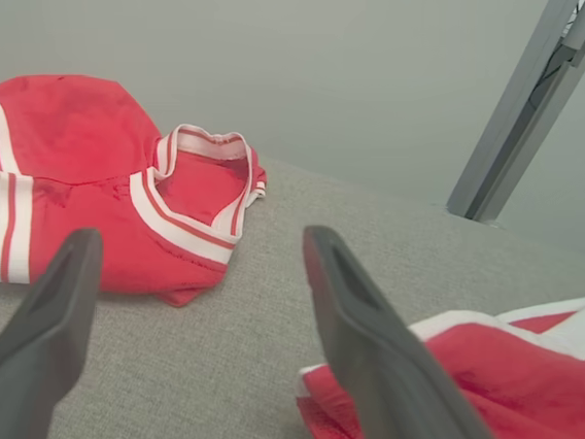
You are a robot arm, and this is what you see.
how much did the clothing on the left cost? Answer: can't tell from the photo
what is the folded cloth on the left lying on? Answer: it's lying on a flat grey, speckled surface.
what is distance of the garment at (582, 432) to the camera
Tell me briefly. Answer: 0.225 m from the camera.
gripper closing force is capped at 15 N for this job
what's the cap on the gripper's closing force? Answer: the closing force is capped at 15 N.
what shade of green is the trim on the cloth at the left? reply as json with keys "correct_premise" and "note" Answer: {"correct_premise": false, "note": "the trim isn't green, it's white with a thin red stripe"}
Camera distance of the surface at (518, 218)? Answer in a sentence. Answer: I'd say 0.741 m.
